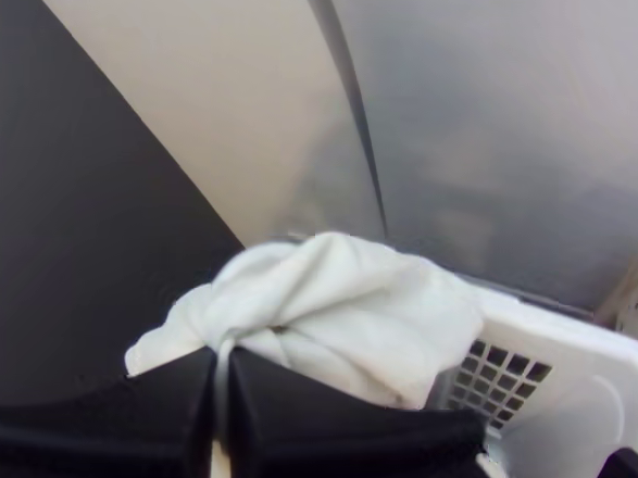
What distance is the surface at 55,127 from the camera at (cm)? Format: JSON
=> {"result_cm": 62.1}
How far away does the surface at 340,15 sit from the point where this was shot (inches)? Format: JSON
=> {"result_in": 15.6}
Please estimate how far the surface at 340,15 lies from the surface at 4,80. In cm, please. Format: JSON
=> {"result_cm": 64.5}
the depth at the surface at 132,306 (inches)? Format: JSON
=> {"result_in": 33.6}
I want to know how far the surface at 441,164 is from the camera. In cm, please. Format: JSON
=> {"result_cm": 52.4}
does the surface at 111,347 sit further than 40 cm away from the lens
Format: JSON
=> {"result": true}
